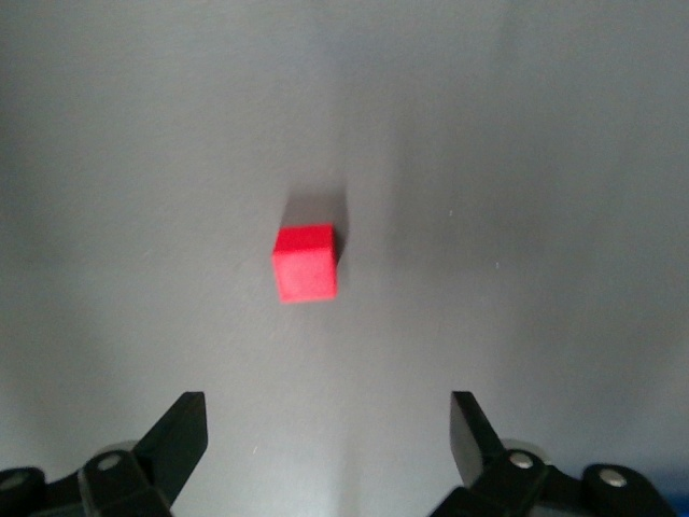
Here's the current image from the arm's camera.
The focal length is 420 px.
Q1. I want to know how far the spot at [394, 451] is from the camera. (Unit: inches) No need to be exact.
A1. I'd say 16 inches.

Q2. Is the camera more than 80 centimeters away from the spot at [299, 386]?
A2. No.

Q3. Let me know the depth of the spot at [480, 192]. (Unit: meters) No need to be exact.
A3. I'd estimate 0.26 meters.

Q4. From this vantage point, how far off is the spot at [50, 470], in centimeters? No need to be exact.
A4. It's 41 centimeters away.

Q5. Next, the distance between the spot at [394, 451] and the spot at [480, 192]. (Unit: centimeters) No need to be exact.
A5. 26 centimeters

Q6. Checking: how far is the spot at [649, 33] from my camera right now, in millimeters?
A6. That's 218 millimeters.

